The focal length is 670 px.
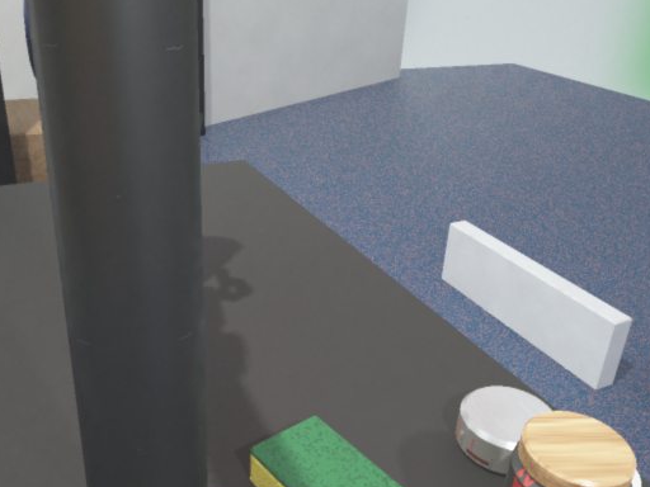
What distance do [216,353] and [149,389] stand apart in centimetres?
45.2

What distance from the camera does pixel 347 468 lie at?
1.686ft

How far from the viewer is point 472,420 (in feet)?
1.89

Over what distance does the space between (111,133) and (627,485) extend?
32.3 centimetres

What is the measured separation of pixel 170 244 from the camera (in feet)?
0.77

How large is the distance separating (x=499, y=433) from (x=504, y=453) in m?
0.02

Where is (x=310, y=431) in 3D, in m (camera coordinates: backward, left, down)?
(-0.549, 0.012, 0.155)

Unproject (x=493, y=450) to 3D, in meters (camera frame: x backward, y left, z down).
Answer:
(-0.558, -0.139, 0.172)

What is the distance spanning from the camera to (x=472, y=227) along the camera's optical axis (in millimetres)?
2224

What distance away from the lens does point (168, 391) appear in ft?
0.85

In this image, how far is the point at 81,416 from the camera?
0.889ft

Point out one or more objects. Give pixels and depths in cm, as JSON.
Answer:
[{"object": "can", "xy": [495, 424], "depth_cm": 57.3}]

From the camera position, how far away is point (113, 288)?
0.768 feet

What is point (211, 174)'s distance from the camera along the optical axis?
1192 mm
